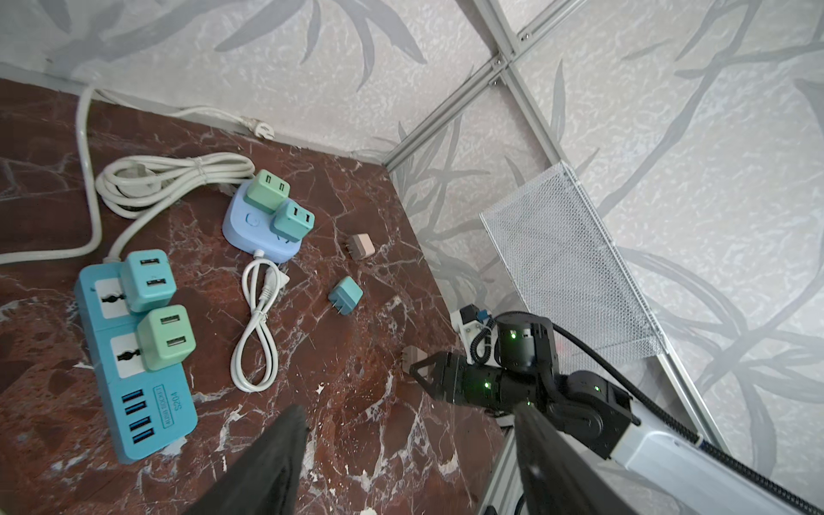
depth from camera, the teal plug at x=347, y=294 vs the blue power strip at x=147, y=399: farther
The teal plug at x=347, y=294 is the target; the vertical direction the blue power strip at x=147, y=399 needs to travel in the image is up.
Moving the blue power strip at x=147, y=399 over to the teal plug at x=347, y=294 requires a horizontal shift in the frame to the right.
